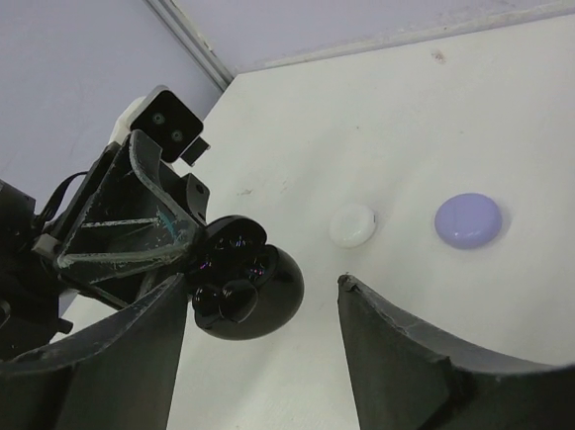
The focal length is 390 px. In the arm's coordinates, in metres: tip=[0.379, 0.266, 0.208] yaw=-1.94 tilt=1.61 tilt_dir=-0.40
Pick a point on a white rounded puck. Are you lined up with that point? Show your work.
White rounded puck: at (351, 227)
Spot straight below the gripper: (268, 286)
Gap right in the picture ≈ -0.015 m, after correcting for the viewing angle (in raw pixels, the point is right of the landing spot)
Gap up in the picture ≈ 0.181 m
Picture right, in the arm's axes = (cos(yaw), sin(yaw)) = (cos(-1.94), sin(-1.94)) = (-0.361, -0.933)
Picture up, in the arm's axes = (-sin(yaw), cos(yaw)) = (0.933, -0.361)
Move = gap right × picture right + gap up × picture up = -0.015 × (-0.361, -0.933) + 0.181 × (0.933, -0.361) = (0.174, -0.051) m
Target = tip + move = (0.379, 0.266) + (0.174, -0.051) = (0.553, 0.215) m
Length of the move = √(0.174² + (-0.051)²) = 0.181 m
Lined up (within 0.02 m)? 0.181 ≥ 0.02, so no
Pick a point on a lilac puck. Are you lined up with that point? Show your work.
Lilac puck: at (468, 221)
Spot straight below the gripper: (268, 286)
Gap right in the picture ≈ 0.083 m
Gap up in the picture ≈ 0.127 m
Picture right, in the arm's axes = (cos(yaw), sin(yaw)) = (cos(-1.94), sin(-1.94)) = (-0.361, -0.933)
Picture up, in the arm's axes = (-sin(yaw), cos(yaw)) = (0.933, -0.361)
Move = gap right × picture right + gap up × picture up = 0.083 × (-0.361, -0.933) + 0.127 × (0.933, -0.361) = (0.089, -0.123) m
Target = tip + move = (0.379, 0.266) + (0.089, -0.123) = (0.468, 0.143) m
Length of the move = √(0.089² + (-0.123)²) = 0.152 m
Lined up (within 0.02 m)? 0.152 ≥ 0.02, so no
